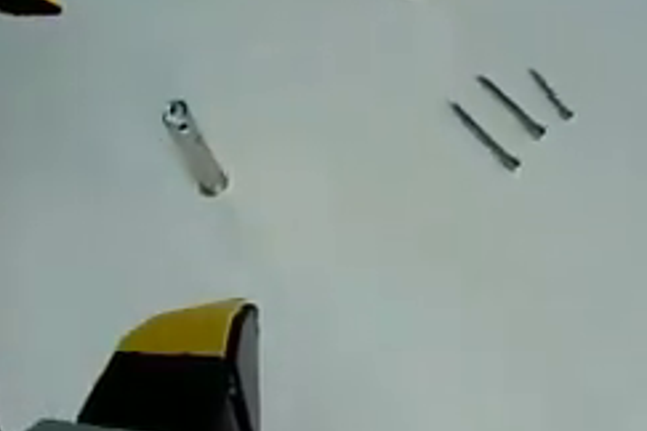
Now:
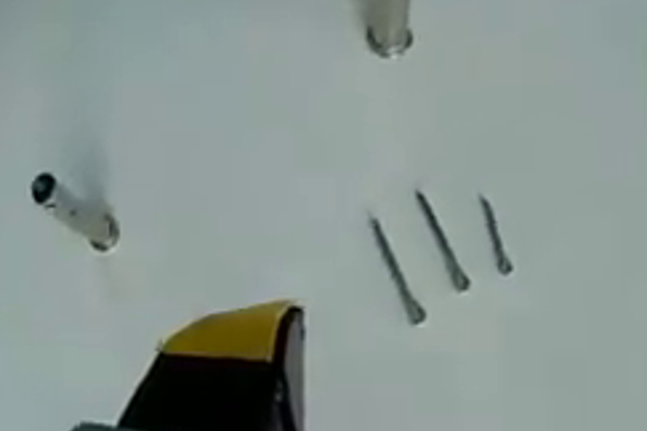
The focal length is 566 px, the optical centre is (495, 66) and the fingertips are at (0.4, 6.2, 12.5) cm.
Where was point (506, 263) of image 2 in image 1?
[566, 111]
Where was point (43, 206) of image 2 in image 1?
[177, 132]
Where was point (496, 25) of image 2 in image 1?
out of view
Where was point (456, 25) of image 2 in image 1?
out of view
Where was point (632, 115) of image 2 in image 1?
[622, 0]
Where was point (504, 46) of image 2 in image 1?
out of view
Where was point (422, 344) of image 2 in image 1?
[515, 184]
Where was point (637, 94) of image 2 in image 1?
out of view
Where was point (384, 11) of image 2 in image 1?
out of view
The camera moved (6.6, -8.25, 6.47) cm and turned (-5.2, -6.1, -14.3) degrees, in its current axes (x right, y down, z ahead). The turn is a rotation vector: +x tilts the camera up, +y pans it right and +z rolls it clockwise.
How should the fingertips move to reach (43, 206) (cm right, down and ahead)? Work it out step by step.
Match in image 1: (177, 132)
Lens distortion: too large to triangulate
Estimated depth ≈ 16.9 cm
Right of the camera ≈ -18.3 cm
Down from the camera ≈ 5.7 cm
Offset = (right, down, depth) - fingertips = (-18.3, 5.7, 16.9) - (0.4, 6.2, 12.5) = (-18.7, -0.5, 4.4) cm
If I closed now, would that point be between the fingertips? no
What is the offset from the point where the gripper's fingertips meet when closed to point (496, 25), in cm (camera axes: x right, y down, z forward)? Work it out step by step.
Match in image 1: out of view, so can't triangulate
Estimated depth ≈ 33.4 cm
Right of the camera = (x - centre x) · depth / focal length = (496 - 495) · 33.4 / 566 = 0.1 cm
Down from the camera = (y - centre y) · depth / focal length = (25 - 66) · 33.4 / 566 = -2.4 cm
Offset = (right, down, depth) - fingertips = (0.1, -2.4, 33.4) - (0.4, 6.2, 12.5) = (-0.3, -8.6, 20.9) cm
If I closed now, would that point be between the fingertips? no
